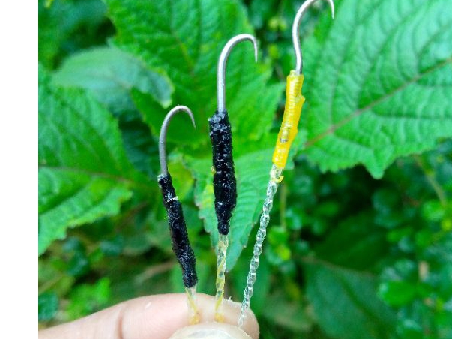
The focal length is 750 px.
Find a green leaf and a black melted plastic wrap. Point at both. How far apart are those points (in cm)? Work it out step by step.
Green leaf: at (188, 58), depth ≈ 19.7 cm
Black melted plastic wrap: at (223, 170), depth ≈ 14.0 cm
Gap across the image ≈ 3.2 cm
Depth gap = 19.7 - 14.0 = 5.7 cm
Straight-line distance = √(gap across the image² + depth gap²) = √(3.2² + 5.7²) = 6.5 cm
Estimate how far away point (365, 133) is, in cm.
19.6
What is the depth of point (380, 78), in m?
0.194
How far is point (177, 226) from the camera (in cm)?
14.8
